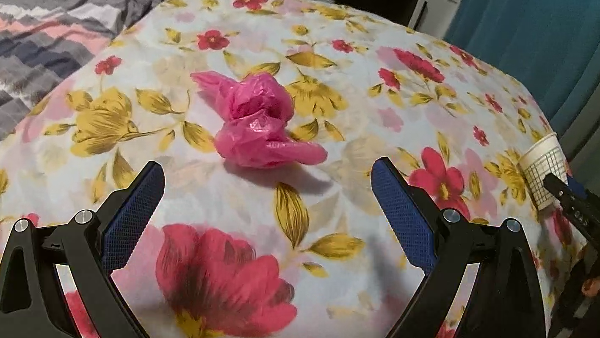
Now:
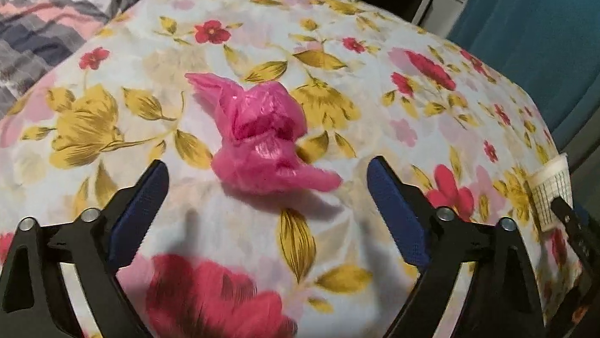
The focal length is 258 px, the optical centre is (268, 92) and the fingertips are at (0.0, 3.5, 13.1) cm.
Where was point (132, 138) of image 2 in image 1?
[145, 129]
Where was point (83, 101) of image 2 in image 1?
[100, 101]
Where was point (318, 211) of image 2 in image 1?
[310, 185]
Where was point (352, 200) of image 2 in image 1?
[341, 176]
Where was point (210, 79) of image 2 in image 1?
[211, 77]
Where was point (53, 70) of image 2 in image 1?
[69, 77]
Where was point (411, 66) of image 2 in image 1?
[398, 62]
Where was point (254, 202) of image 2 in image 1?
[252, 178]
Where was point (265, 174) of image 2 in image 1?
[259, 148]
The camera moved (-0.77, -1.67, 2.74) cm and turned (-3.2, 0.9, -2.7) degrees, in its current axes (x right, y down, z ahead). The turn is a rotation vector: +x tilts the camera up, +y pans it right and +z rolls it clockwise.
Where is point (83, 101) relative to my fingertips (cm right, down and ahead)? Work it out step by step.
Match in image 1: (100, 101)
Lens distortion: too large to triangulate
Depth ≈ 16.2 cm
Right of the camera ≈ -14.3 cm
Down from the camera ≈ 0.7 cm
Offset = (right, down, depth) - fingertips = (-14.3, 0.7, 16.2) - (0.0, 3.5, 13.1) = (-14.3, -2.8, 3.1) cm
If I closed now, would that point be between the fingertips? no
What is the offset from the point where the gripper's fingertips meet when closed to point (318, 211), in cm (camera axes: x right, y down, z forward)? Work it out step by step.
Match in image 1: (310, 185)
Lens distortion: too large to triangulate
Depth ≈ 14.5 cm
Right of the camera ≈ 3.1 cm
Down from the camera ≈ 7.3 cm
Offset = (right, down, depth) - fingertips = (3.1, 7.3, 14.5) - (0.0, 3.5, 13.1) = (3.1, 3.8, 1.4) cm
If I closed now, would that point be between the fingertips? no
